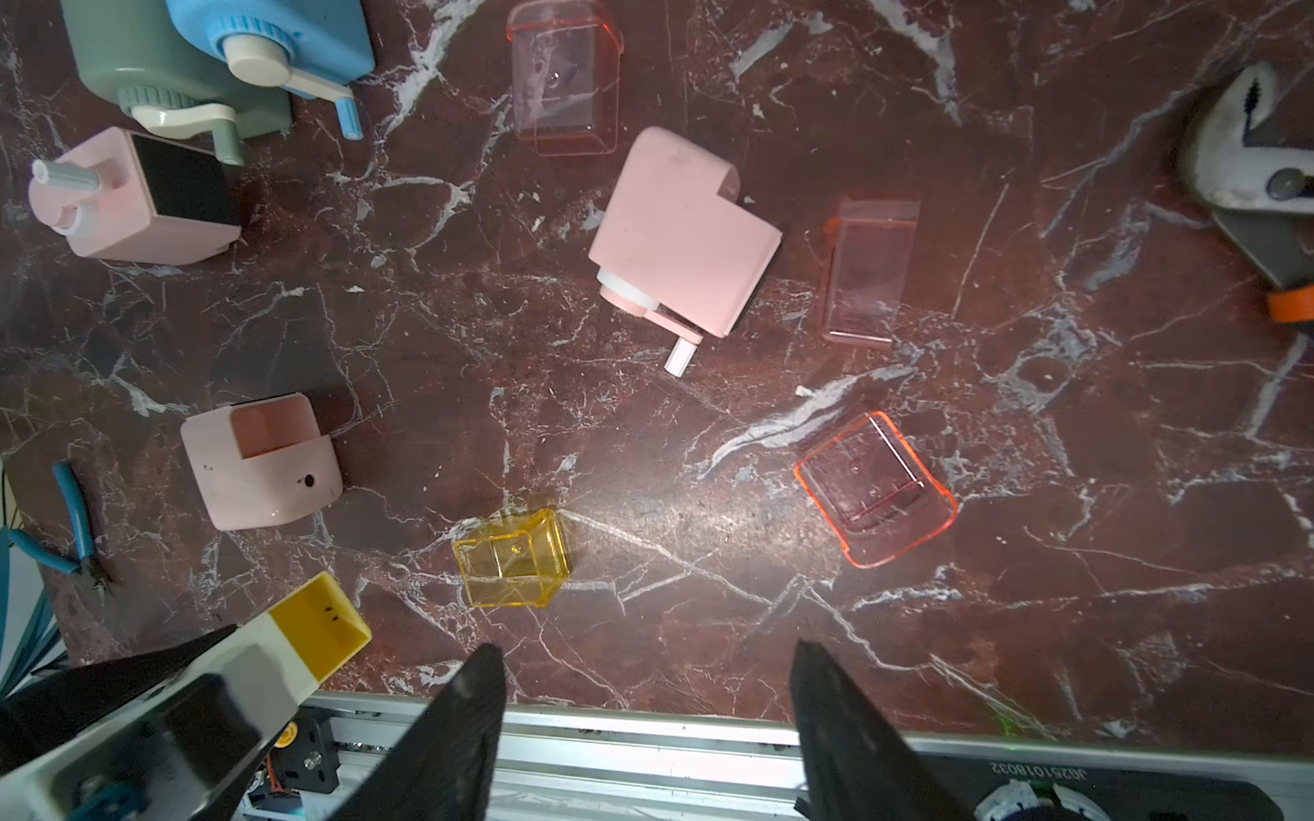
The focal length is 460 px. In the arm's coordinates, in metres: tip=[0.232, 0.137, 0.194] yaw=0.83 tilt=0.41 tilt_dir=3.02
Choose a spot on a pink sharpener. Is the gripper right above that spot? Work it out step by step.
Pink sharpener: pixel (681, 252)
Going straight down, the gripper lands at: (724, 454)
Offset right in the picture ≈ -0.017 m
Offset up in the picture ≈ 0.098 m
Picture right, in the arm's axes = (cos(yaw), sin(yaw)) = (cos(0.83), sin(0.83)) = (0.675, 0.738)
Picture up, in the arm's axes = (-sin(yaw), cos(yaw)) = (-0.738, 0.675)
Move = offset right × picture right + offset up × picture up = -0.017 × (0.675, 0.738) + 0.098 × (-0.738, 0.675) = (-0.084, 0.054) m
New position = tip + move = (0.232, 0.137) + (-0.084, 0.054) = (0.148, 0.191) m
Distance to move = √((-0.084)² + 0.054²) = 0.100 m
Lined up (within 0.02 m)? 0.100 ≥ 0.02, so no
